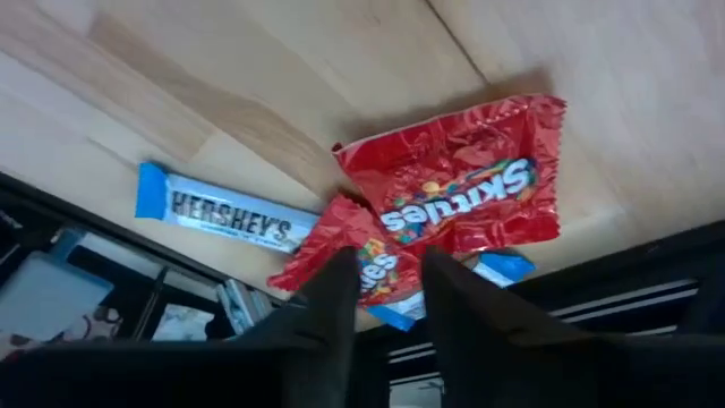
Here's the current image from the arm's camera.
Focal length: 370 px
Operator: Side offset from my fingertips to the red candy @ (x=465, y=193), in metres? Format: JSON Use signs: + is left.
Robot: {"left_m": -0.034}
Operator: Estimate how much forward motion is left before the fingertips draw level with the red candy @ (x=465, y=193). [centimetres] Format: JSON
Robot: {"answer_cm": 5.3}
